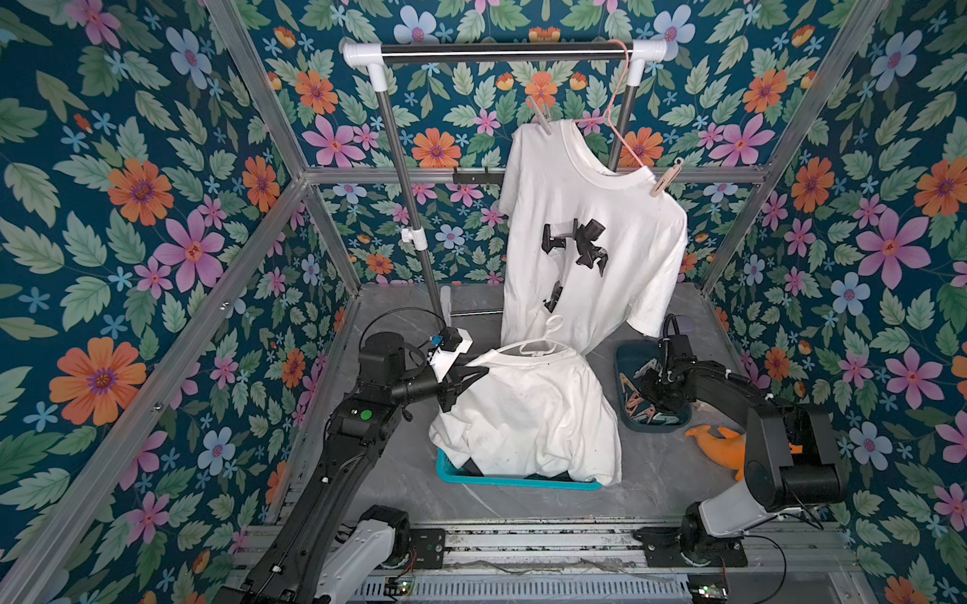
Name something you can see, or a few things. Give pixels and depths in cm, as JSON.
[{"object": "plain white t-shirt", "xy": [538, 407], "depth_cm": 75.5}, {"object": "beige right clothespin", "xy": [670, 177], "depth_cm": 59.1}, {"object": "white printed t-shirt", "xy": [592, 245], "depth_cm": 76.8}, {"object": "teal laundry basket", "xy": [468, 475], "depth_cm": 80.7}, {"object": "white steel clothes rack", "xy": [377, 57], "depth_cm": 52.6}, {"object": "aluminium base rail", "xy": [538, 561], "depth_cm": 74.1}]
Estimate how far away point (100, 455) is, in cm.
48.9
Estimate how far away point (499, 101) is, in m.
0.825
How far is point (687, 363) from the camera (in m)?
0.696
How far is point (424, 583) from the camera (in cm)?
71.9
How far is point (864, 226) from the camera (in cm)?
71.5
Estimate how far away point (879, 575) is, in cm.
69.7
